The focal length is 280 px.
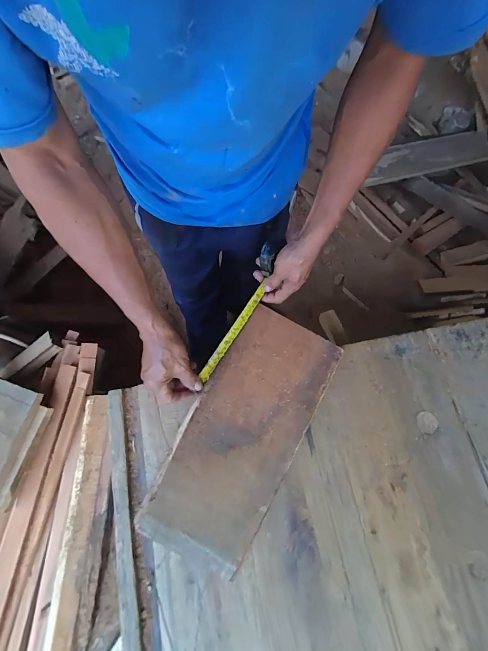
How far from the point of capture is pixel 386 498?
0.450 metres

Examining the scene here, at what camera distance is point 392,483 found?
1.494 feet

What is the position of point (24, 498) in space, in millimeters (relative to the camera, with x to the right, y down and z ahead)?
(-470, 367, 615)

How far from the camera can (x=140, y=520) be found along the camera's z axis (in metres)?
0.427

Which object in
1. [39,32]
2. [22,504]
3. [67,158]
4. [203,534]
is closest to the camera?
[39,32]

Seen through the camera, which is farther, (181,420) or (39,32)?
(181,420)

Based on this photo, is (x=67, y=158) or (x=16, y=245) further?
(x=16, y=245)

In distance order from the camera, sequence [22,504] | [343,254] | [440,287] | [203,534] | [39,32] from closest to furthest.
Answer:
[39,32] < [203,534] < [22,504] < [440,287] < [343,254]

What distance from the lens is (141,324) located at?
39.1cm

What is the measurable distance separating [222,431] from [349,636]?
32.0cm

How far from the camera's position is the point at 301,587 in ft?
1.390

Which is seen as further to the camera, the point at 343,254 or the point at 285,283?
the point at 343,254

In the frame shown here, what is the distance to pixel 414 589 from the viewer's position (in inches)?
16.74

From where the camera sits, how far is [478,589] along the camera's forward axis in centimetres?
42.2

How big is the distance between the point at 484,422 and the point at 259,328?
1.323 feet

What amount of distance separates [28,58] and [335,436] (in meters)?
0.570

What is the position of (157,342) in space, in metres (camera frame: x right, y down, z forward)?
(-0.123, 0.023, 0.402)

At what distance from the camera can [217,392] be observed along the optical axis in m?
0.470

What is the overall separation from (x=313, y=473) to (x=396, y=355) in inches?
9.71

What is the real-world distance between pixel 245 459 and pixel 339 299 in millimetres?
983

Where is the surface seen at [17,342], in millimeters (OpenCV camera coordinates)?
(-572, 40, 709)

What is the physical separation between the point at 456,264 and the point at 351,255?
1.383 feet

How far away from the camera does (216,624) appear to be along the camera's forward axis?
416 mm
